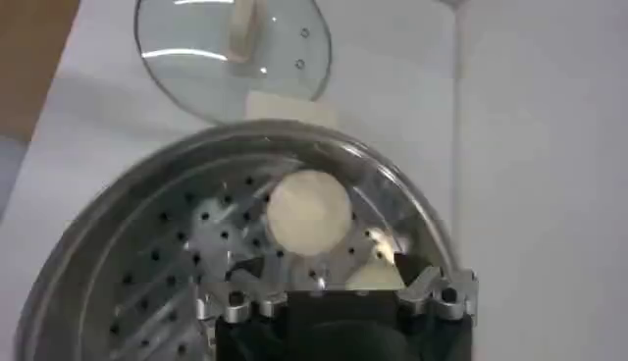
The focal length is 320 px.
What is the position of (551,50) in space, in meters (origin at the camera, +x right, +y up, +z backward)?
(0.317, 0.181, -0.425)

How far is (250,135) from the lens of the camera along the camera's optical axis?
228mm

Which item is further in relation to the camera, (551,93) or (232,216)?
(551,93)

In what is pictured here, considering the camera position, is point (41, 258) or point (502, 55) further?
point (502, 55)

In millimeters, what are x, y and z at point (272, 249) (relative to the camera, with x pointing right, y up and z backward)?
(-39, -57, -285)

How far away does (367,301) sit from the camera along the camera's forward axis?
0.418 feet

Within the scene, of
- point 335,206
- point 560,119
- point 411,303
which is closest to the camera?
point 411,303

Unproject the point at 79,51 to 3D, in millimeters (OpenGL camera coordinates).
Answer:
(-314, 178, -420)

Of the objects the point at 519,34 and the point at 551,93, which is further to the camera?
the point at 519,34

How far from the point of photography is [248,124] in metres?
0.224

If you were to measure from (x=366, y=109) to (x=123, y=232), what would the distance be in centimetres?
39.5

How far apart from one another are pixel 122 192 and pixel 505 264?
46.6 cm

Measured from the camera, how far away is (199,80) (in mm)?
453

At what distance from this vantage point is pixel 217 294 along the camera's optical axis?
130mm

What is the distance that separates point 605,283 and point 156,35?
24.66 inches

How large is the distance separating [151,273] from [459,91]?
0.570m

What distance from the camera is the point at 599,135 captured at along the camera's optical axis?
355mm

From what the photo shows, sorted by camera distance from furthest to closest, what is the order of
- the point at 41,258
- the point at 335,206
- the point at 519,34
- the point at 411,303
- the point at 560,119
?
1. the point at 519,34
2. the point at 560,119
3. the point at 41,258
4. the point at 335,206
5. the point at 411,303

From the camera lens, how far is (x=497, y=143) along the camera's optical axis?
488 mm

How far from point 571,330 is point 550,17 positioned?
0.402 meters

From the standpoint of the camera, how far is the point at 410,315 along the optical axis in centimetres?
12.6

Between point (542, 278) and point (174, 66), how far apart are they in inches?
21.97

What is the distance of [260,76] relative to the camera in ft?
1.579
